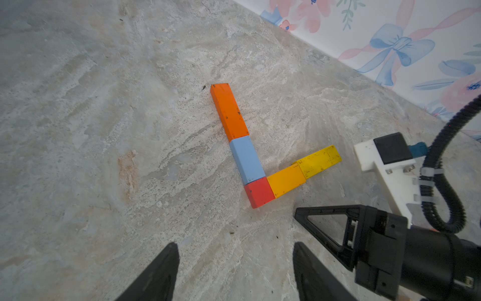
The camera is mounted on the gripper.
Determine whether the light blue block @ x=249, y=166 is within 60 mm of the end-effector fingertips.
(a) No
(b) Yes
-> (a)
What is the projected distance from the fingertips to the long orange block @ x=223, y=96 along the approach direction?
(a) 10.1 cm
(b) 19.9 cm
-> (b)
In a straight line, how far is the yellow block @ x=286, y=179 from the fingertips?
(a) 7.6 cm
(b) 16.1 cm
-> (b)
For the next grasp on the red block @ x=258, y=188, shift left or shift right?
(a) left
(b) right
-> (b)
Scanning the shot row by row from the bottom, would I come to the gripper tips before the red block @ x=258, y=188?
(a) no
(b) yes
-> (b)
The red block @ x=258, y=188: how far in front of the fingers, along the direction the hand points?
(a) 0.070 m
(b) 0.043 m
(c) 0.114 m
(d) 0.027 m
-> (c)
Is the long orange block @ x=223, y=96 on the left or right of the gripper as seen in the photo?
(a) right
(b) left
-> (b)
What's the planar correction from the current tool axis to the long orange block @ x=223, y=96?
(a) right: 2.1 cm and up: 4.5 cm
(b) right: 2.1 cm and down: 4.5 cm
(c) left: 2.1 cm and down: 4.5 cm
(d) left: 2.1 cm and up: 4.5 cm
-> (d)
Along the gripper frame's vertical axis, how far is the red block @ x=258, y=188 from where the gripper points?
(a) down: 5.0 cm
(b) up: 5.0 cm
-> (a)
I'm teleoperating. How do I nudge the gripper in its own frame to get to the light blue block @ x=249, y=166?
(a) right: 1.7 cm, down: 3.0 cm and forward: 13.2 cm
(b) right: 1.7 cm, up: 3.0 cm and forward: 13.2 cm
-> (a)
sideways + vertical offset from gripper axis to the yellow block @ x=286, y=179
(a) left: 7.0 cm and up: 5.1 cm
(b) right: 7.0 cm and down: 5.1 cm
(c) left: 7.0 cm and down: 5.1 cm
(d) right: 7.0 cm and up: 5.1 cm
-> (b)
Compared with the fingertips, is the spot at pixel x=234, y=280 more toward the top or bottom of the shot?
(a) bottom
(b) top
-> (a)
